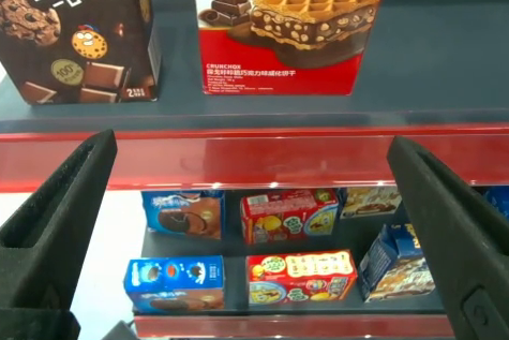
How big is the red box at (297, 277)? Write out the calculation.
True size ≈ 13.7 cm
Opposite edges: (248, 281), (355, 274)
Size in pixels = √((355 - 248)² + (281 - 274)²) = 107 px
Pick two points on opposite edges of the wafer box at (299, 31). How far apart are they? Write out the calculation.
True size ≈ 8.9 cm
Opposite edges: (199, 31), (370, 31)
Size in pixels = 370 - 199 = 171 px
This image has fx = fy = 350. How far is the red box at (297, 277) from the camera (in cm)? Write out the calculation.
Distance from the camera = focal length · true size / size in pixels = 350 · 13.7 / 107 = 44.8 cm
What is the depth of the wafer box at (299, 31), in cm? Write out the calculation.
Distance from the camera = focal length · true size / size in pixels = 350 · 8.9 / 171 = 18.2 cm
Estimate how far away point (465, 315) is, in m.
0.09
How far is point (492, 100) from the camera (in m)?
0.21
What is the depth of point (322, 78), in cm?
20.7
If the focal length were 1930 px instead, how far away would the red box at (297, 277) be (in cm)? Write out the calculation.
Distance from the camera = focal length · true size / size in pixels = 1930 · 13.7 / 107 = 247.1 cm
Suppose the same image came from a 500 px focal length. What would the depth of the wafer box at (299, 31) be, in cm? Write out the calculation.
Distance from the camera = focal length · true size / size in pixels = 500 · 8.9 / 171 = 26.0 cm
